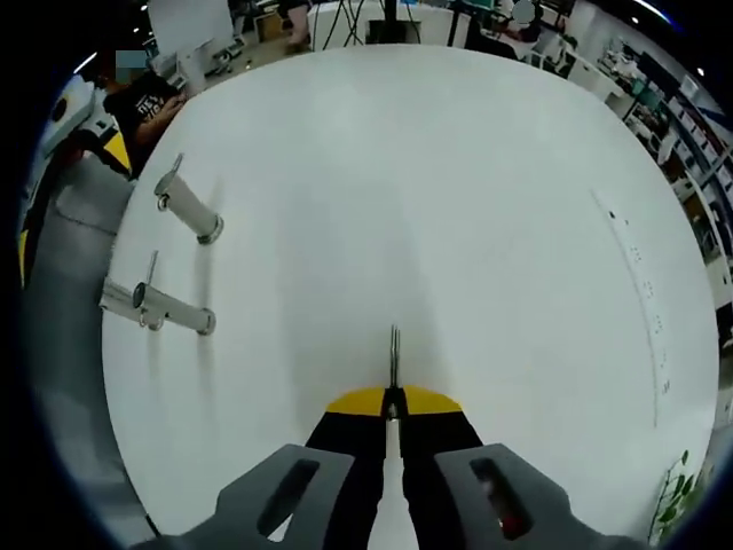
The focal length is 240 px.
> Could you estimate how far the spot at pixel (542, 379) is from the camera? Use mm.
Roughly 121mm from the viewpoint.
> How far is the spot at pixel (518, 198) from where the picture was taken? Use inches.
Close to 6.7in.
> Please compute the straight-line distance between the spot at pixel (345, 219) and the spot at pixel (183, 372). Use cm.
Approximately 16.0cm.
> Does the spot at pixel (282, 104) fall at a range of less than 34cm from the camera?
Yes
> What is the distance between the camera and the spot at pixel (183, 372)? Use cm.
Its depth is about 11.8cm.
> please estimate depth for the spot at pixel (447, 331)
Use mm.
About 133mm from the camera.
